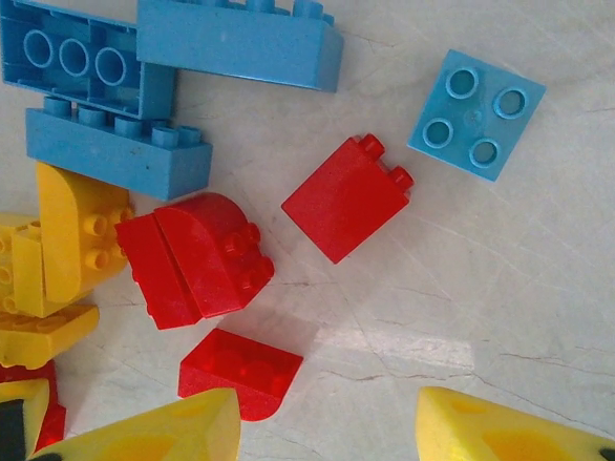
<question>After a left-right mirror of this image, would the light blue square brick near [476, 114] sit in the right or left half? Return JSON.</question>
<answer>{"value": "left"}</answer>
<question>Which direction, as seen by the camera, would carry the small curved red brick near [241, 372] away from the light blue square brick near [476, 114] rather than toward it: left or right? Return JSON.</question>
<answer>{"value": "left"}</answer>
